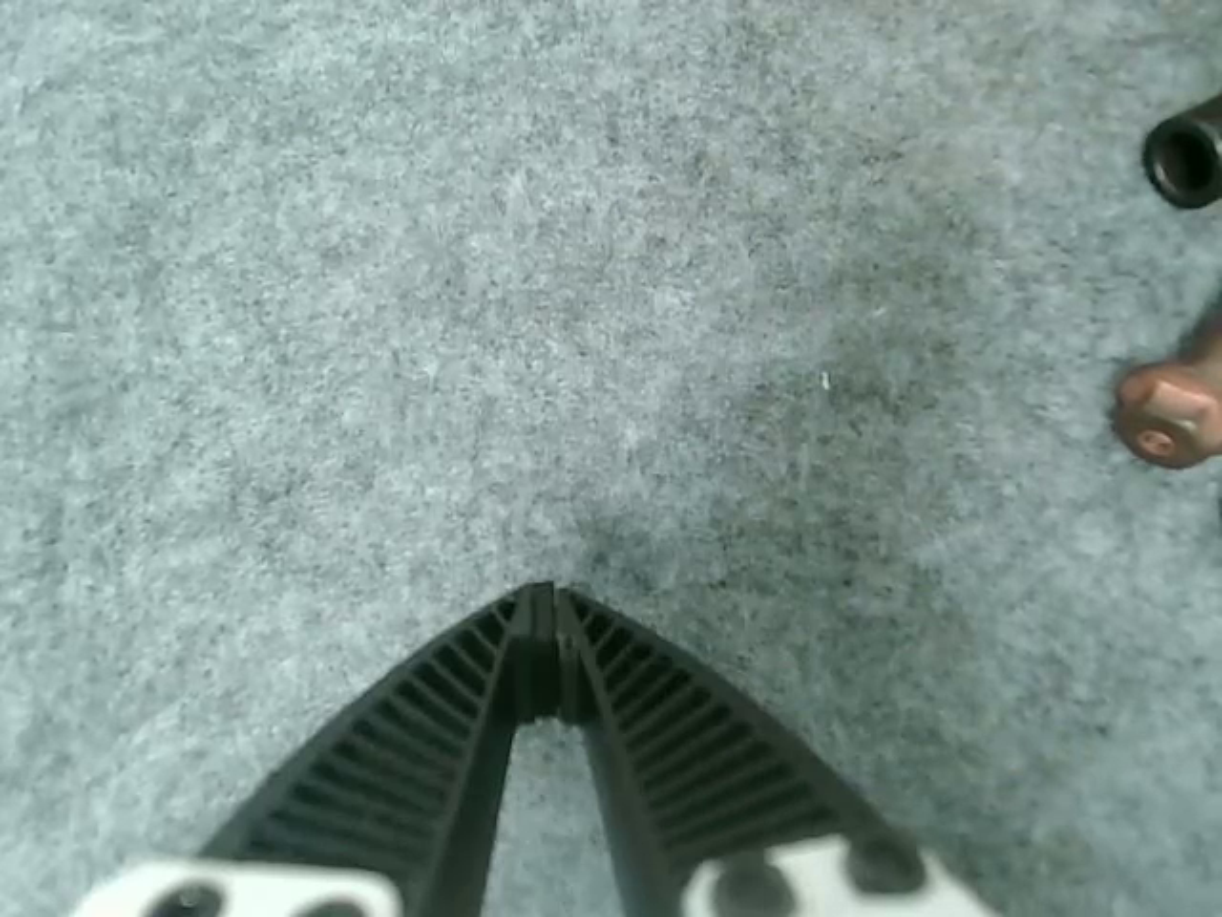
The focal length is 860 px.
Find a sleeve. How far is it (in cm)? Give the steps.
Pixel: (1184, 159)
Edges: (1181, 113), (1181, 207)
Size in pixels = 207 - 113 = 94 px
Real size ≈ 1.7 cm
Distance = focal length · real size / size in pixels = 860 · 1.7 / 94 = 15.6 cm
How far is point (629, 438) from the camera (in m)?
0.163
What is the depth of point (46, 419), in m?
0.170
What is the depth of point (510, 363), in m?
0.168
